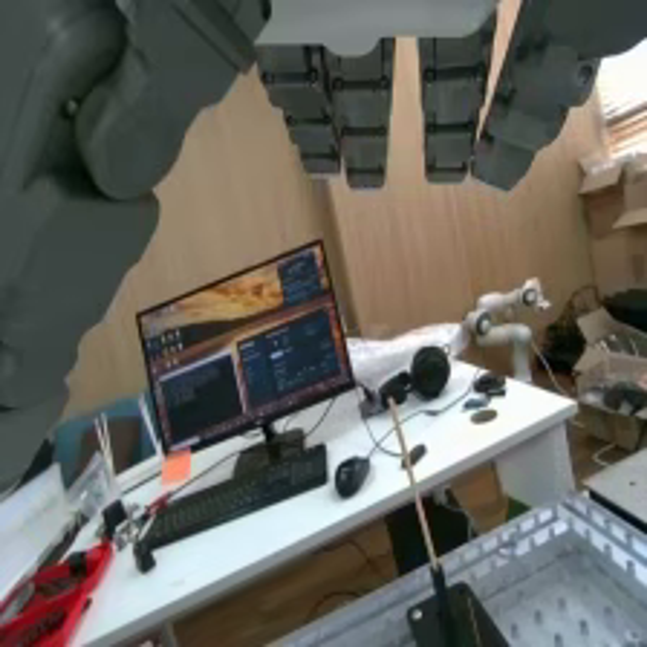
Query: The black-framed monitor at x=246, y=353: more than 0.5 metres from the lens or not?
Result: yes
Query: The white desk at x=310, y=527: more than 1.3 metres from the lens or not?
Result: no
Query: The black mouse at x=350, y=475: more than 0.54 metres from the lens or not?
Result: yes
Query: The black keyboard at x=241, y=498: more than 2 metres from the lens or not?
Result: no
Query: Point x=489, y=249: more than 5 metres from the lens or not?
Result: no
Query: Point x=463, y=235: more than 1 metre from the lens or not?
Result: yes
